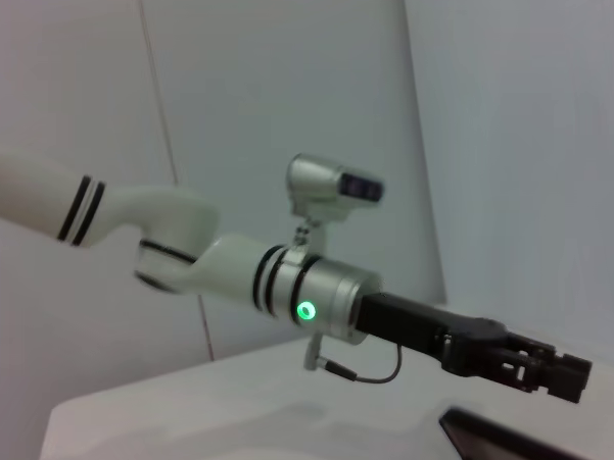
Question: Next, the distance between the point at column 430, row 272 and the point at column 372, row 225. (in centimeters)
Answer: 12cm

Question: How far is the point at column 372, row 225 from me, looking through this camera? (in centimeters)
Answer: 88cm

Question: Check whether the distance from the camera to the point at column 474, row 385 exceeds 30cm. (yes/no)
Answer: Yes

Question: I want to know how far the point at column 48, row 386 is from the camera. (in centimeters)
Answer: 81cm

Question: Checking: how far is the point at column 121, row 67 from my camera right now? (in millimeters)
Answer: 774mm

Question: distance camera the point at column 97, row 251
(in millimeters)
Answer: 799mm

